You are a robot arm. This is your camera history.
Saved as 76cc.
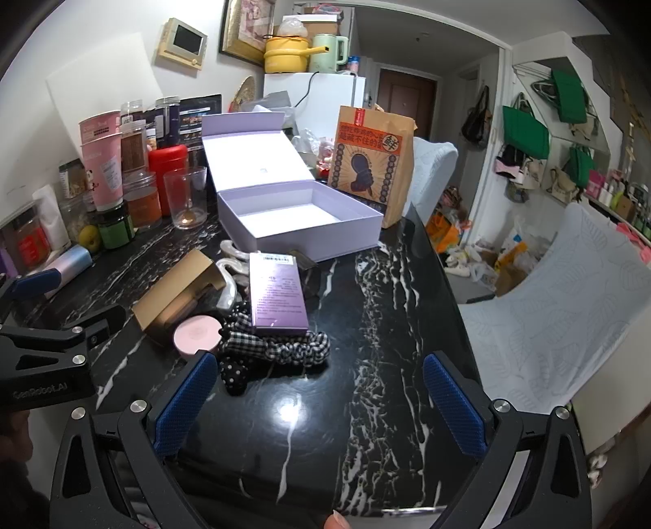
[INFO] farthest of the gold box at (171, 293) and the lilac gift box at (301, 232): The lilac gift box
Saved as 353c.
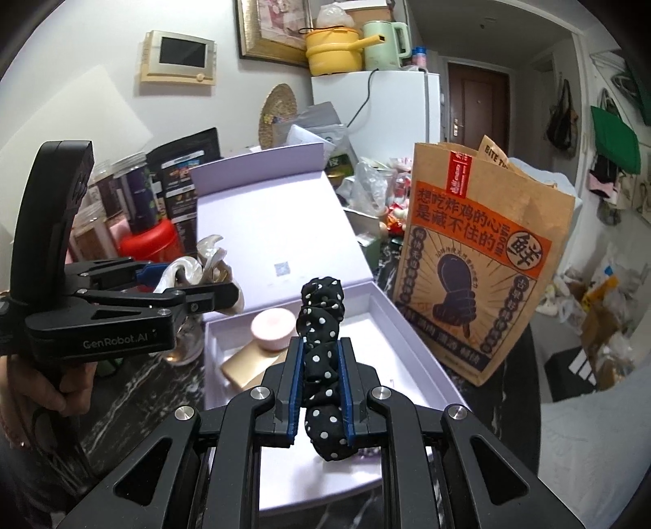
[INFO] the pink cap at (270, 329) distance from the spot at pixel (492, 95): 396.4 cm
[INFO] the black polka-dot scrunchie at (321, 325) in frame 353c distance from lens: 12.0 cm
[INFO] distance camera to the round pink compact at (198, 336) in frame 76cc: 20.8 cm
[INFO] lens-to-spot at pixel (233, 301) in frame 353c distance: 16.4 cm
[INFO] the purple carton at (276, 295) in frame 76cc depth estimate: 22.7 cm
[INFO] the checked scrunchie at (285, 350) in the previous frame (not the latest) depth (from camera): 20.6 cm
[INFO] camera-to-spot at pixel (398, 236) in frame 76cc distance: 47.2 cm
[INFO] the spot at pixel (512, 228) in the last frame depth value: 15.3 cm
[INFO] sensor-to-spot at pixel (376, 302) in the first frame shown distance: 30.5 cm
